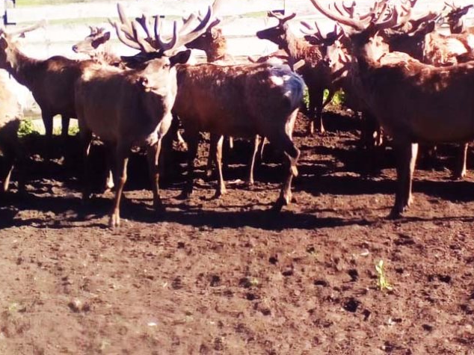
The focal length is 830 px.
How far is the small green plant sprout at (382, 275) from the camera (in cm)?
699.6
